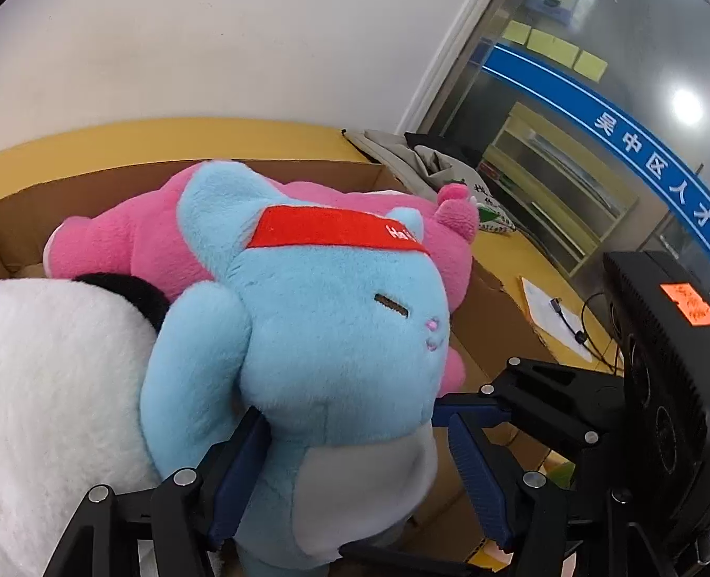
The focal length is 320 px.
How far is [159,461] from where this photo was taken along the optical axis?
0.270 ft

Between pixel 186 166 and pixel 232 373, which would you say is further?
pixel 186 166

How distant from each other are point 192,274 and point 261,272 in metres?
0.082

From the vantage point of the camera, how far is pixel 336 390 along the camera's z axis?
94 mm

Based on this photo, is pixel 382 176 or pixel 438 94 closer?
pixel 382 176

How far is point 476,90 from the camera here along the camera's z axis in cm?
78.6

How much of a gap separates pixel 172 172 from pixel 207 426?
0.247 m

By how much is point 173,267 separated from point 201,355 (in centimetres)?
9.4

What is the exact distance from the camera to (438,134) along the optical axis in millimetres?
911

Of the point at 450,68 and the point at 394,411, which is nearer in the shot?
the point at 394,411

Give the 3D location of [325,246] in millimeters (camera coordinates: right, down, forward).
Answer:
(-10, -14, 104)

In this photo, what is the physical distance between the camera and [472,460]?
0.288 ft

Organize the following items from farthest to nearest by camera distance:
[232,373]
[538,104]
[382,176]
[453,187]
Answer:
[538,104], [382,176], [453,187], [232,373]

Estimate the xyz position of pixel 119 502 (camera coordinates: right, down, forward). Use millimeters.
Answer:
(-67, 57, 57)

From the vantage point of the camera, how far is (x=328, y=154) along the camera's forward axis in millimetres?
612

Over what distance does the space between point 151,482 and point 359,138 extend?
2.479ft

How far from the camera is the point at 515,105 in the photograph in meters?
0.710

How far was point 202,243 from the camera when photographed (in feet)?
0.354

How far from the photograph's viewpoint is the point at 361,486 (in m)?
0.101

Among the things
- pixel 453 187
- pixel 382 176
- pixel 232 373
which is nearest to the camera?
pixel 232 373

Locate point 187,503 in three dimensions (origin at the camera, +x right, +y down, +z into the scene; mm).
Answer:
(-42, 52, 59)

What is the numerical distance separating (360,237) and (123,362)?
0.305 feet

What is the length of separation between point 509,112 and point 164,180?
0.866 meters
